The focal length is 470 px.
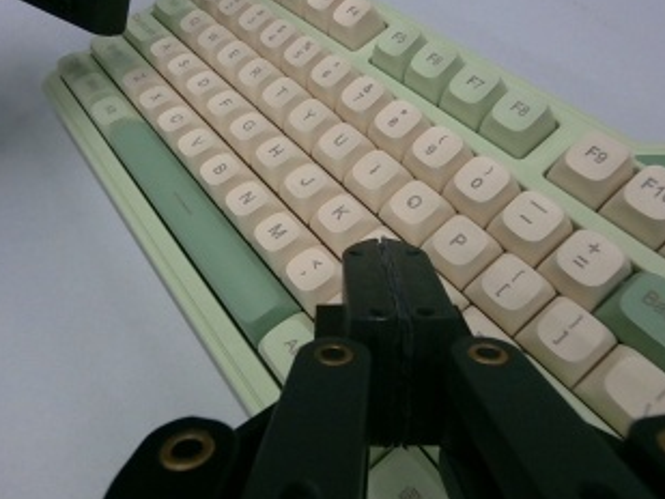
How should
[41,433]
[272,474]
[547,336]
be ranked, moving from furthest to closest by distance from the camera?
[41,433] > [547,336] > [272,474]

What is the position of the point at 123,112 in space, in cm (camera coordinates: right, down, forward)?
(-9.1, -5.9, 20.3)

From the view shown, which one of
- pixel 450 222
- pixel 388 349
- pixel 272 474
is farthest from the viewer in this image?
pixel 450 222

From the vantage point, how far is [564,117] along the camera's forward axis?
0.15m

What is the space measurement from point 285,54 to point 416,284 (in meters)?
0.14

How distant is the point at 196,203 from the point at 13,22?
258 millimetres

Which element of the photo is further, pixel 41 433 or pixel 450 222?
pixel 41 433

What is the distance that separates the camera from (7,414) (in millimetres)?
168

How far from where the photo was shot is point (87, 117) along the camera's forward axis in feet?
0.69

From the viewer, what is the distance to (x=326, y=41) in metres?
0.20

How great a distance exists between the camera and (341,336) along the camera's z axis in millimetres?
83

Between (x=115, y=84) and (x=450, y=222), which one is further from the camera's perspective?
(x=115, y=84)

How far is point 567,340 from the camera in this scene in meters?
0.12

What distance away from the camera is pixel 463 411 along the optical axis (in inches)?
2.45

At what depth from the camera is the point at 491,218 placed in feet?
0.47

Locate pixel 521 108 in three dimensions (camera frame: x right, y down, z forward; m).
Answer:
(0.062, -0.046, 0.150)

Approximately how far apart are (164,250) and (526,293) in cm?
11.5

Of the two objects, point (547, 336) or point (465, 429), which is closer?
point (465, 429)

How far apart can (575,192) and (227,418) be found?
0.13 m

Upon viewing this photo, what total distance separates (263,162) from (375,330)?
0.11 meters

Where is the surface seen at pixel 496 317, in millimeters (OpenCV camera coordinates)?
(45, 19, 127)

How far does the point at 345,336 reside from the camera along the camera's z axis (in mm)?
80

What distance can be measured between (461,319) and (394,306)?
11 mm
